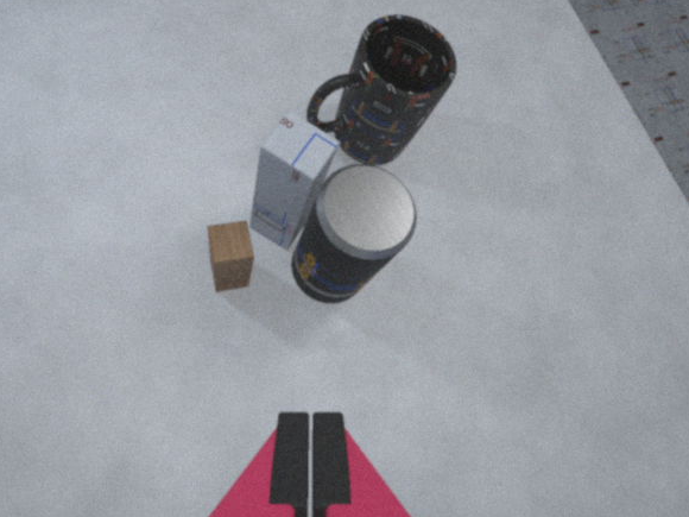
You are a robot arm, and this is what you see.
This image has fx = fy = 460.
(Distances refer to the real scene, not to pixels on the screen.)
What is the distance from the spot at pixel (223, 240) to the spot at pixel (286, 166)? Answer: 6.8 centimetres
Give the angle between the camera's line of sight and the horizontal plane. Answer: 66 deg
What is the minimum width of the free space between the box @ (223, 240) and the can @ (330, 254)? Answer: 3.8 centimetres
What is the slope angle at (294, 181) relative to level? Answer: 90 deg
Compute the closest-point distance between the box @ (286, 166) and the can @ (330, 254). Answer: 0.5 centimetres
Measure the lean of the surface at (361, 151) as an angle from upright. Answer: 3 deg
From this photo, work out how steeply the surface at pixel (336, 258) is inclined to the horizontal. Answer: 90 deg
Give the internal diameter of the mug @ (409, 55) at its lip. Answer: 7.0 centimetres
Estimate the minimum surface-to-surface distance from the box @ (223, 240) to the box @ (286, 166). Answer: 2.5 centimetres
